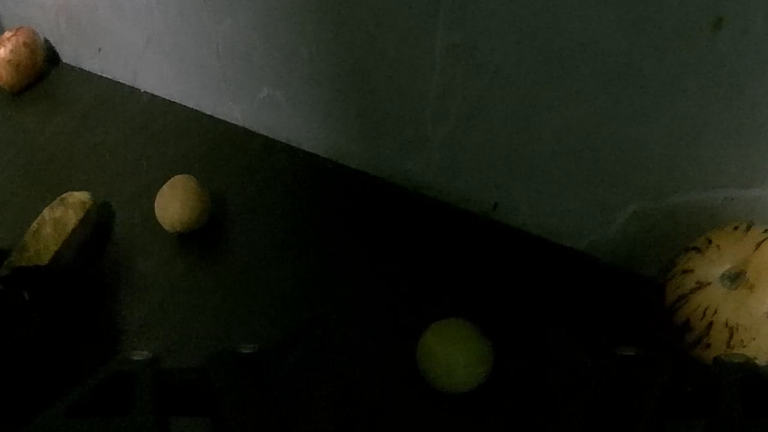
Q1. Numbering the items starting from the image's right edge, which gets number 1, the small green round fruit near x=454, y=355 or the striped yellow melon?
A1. The striped yellow melon

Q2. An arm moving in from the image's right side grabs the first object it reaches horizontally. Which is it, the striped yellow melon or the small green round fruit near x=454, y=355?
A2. The striped yellow melon

